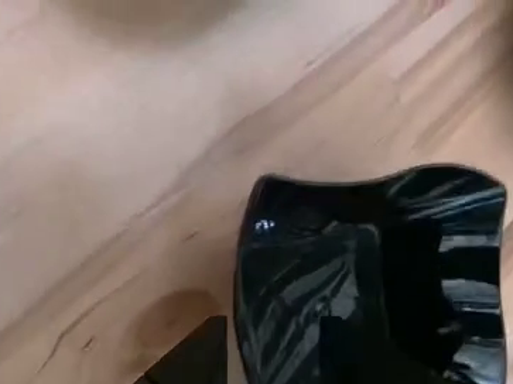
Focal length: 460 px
How much up-down offset separates the wavy-edged glossy black dish at [370, 254] from the TCP's approach line in the tool frame? Use millimeters.
Answer:
up 15mm
In image terms, is the wavy-edged glossy black dish at [370, 254] left of the end effector? Answer yes or no.
Answer:
no
